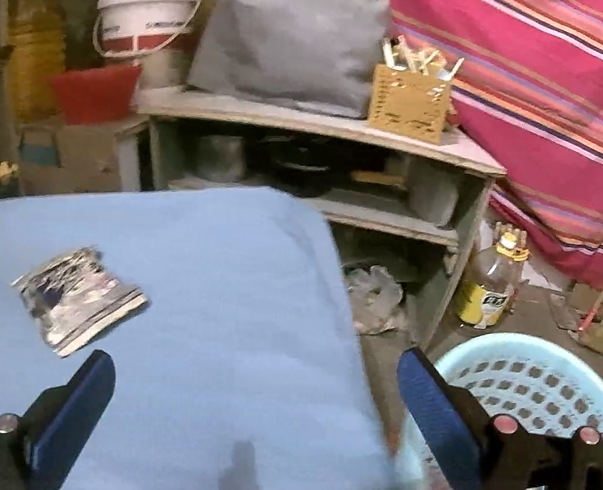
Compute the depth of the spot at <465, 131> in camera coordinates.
That's 36.5 inches.
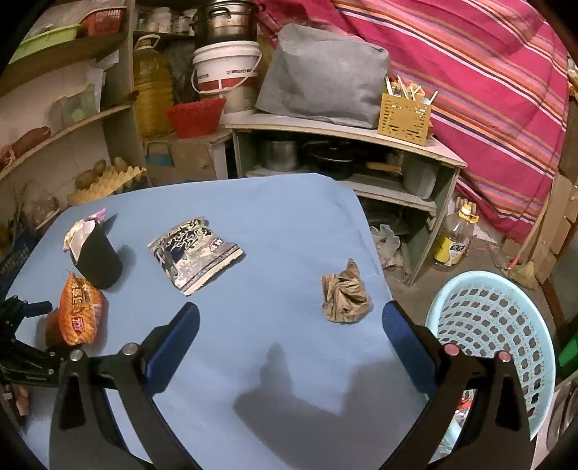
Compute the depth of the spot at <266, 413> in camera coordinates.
That's 5.1 inches.
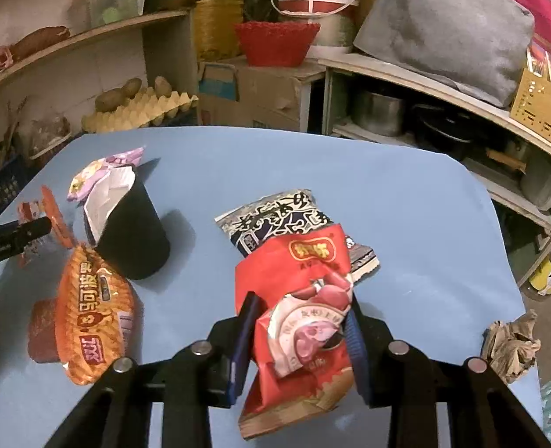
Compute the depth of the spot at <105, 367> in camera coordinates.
That's 4.9 inches.
